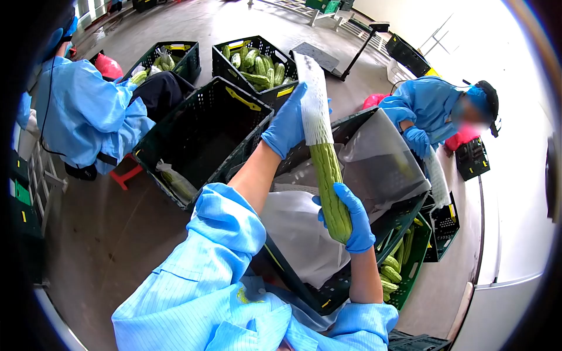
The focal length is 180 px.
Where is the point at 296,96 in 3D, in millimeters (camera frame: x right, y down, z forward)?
(22, -164, 337)

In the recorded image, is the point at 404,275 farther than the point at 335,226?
Yes

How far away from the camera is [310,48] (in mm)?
1420

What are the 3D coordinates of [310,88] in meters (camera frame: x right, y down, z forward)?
(0.054, -0.189, 0.350)

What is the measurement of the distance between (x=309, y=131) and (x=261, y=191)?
6.06 inches

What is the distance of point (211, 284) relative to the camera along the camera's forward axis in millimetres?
174

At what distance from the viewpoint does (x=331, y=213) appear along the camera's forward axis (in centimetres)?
32.2

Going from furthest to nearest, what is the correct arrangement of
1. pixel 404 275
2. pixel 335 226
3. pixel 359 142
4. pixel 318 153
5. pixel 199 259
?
pixel 404 275 > pixel 359 142 > pixel 318 153 > pixel 335 226 > pixel 199 259

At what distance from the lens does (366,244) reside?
31.3 centimetres

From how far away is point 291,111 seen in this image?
345 mm

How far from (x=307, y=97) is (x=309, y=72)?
6.2cm

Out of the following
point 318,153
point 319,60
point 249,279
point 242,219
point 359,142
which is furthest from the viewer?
point 319,60

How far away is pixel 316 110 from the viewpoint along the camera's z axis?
35.0 centimetres

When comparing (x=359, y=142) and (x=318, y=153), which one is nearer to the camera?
(x=318, y=153)

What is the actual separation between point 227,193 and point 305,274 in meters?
0.36

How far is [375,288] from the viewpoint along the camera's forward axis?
0.30m

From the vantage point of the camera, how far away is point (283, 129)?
0.35 metres

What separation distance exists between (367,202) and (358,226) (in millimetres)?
554

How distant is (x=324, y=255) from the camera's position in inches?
21.05

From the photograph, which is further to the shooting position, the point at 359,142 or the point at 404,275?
the point at 404,275

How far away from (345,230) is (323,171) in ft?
0.39

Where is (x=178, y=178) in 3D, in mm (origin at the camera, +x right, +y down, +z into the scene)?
(-570, 4, 841)

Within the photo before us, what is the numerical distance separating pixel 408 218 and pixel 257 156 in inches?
20.37
